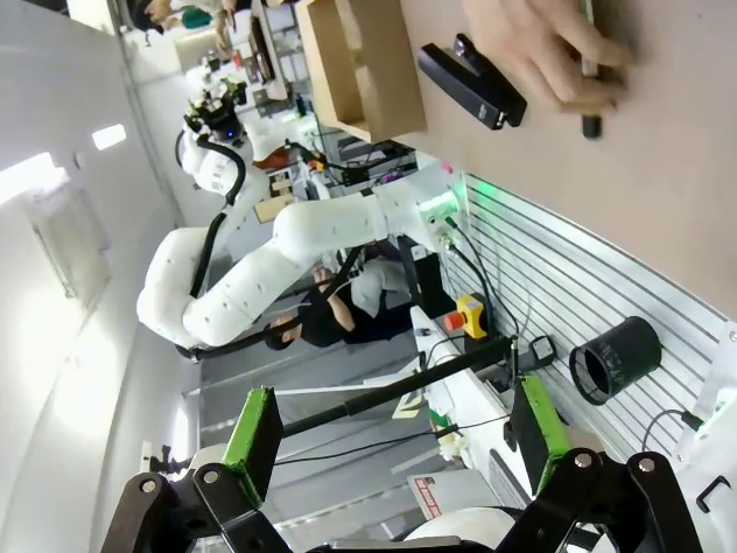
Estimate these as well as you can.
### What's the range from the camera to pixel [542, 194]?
37.7 cm.

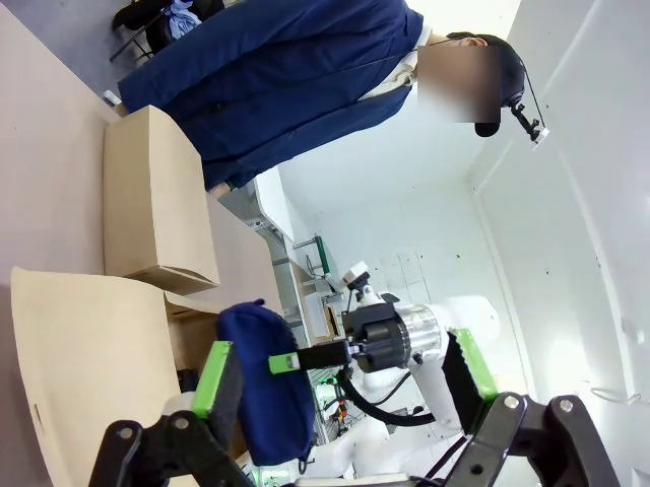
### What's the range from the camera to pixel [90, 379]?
24.4 cm.

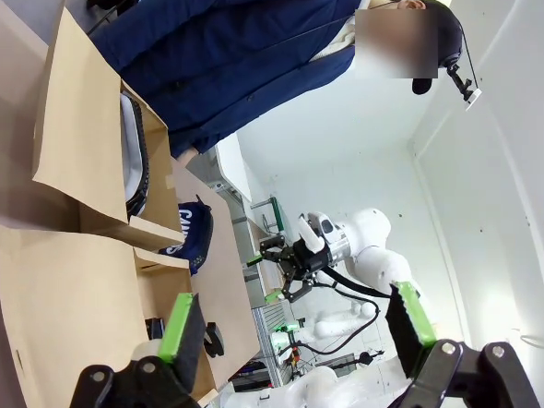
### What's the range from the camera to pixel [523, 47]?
149.4 cm.

